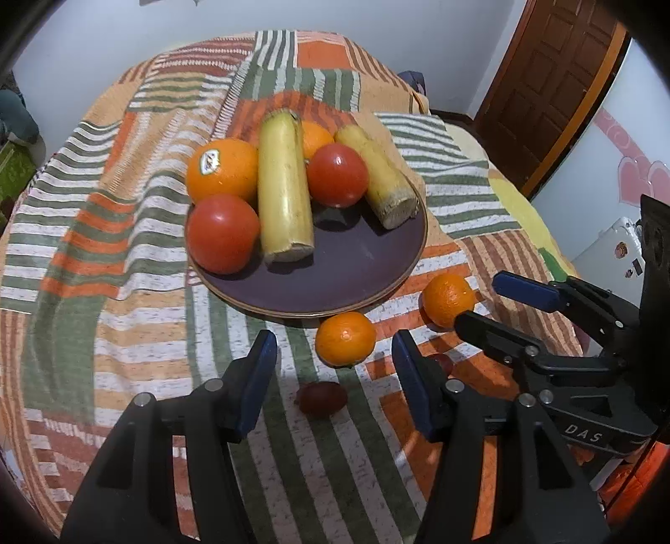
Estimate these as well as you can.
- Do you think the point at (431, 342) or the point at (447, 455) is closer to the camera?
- The point at (447, 455).
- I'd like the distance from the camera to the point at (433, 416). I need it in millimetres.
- 62mm.
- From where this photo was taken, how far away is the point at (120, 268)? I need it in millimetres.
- 160mm.
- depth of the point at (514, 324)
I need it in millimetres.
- 178mm.
